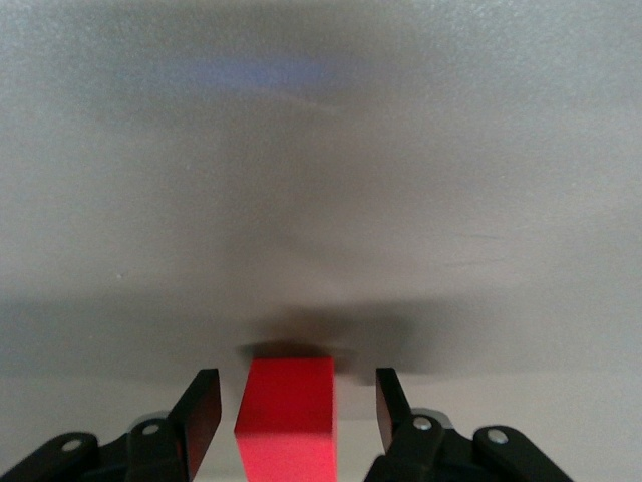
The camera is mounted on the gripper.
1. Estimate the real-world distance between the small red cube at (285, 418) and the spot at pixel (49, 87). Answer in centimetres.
12.9
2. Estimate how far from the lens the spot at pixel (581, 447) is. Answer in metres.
0.184
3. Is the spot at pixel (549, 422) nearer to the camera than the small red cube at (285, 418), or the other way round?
small red cube at (285, 418)
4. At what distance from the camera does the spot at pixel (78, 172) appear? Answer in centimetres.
12.5
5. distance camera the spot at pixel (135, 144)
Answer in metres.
0.120
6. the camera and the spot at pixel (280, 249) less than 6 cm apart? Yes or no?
no
